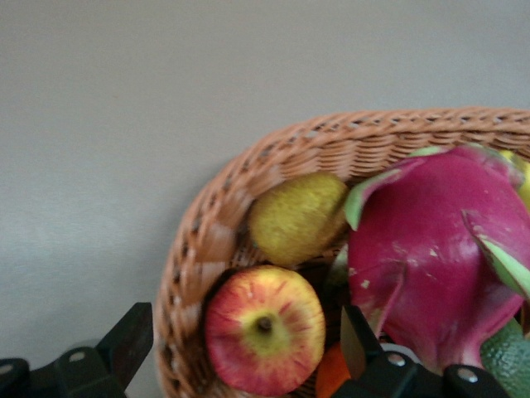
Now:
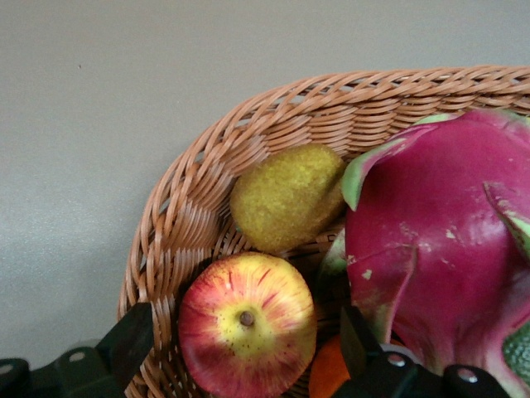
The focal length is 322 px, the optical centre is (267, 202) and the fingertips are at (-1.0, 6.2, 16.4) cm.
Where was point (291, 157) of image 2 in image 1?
[302, 185]
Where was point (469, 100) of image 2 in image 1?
[458, 135]
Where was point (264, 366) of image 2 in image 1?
[281, 364]
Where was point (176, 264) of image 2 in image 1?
[204, 275]
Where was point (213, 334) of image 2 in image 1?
[237, 336]
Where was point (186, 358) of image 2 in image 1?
[213, 357]
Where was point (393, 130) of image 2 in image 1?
[392, 159]
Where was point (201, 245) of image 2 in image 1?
[223, 258]
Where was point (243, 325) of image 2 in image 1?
[263, 328]
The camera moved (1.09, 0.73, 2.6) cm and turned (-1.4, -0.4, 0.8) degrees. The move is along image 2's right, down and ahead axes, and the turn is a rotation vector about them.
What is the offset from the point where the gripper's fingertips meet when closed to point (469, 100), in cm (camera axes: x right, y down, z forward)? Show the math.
Same point in image 1: (458, 135)
Lens distortion: small
With the camera's turn undone = (458, 135) rotated by (1.4, 0.4, -0.8) degrees = (461, 124)
Parallax in y = 124 − 100 = 24 px
Pixels from centre = 124 − 202 = -78 px
Depth = (focal length × move down − pixels from centre × move ahead) ÷ parallax = (322 × 0.73 − (-78) × 2.6) ÷ 24 = (235.06 − (-202.8)) ÷ 24 = 437.86 ÷ 24 = 18.2 cm
Right of the camera ≈ 11.6 cm
Down from the camera ≈ -5.8 cm
Offset = (right, down, depth) − fingertips = (11.6, -5.8, 18.2) − (-1.0, 6.2, 16.4) = (12.6, -12.0, 1.8) cm
Between the fingers? no
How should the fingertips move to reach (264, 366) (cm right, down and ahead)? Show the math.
Same point in image 1: (281, 364)
Lens distortion: small
With the camera's turn undone = (281, 364) rotated by (1.4, 0.4, -0.8) degrees = (285, 354)
Parallax in x = 285 − 264 = 21 px
Pixels from centre = 285 − 267 = 18 px
Depth = (focal length × move right − pixels from centre × move ahead) ÷ parallax = (322 × 1.09 − 18 × 2.6) ÷ 21 = (350.98 − 46.8) ÷ 21 = 304.18 ÷ 21 = 14.5 cm
Right of the camera = (x − centre x) × depth ÷ focal length = (264 − 267) × 14.5 ÷ 322 = -0.1 cm
Down from the camera = (y − centre y) × depth ÷ focal length = (366 − 202) × 14.5 ÷ 322 = 7.4 cm
Offset = (right, down, depth) − fingertips = (-0.1, 7.4, 14.5) − (-1.0, 6.2, 16.4) = (0.9, 1.2, -1.9) cm
Between the fingers? maybe
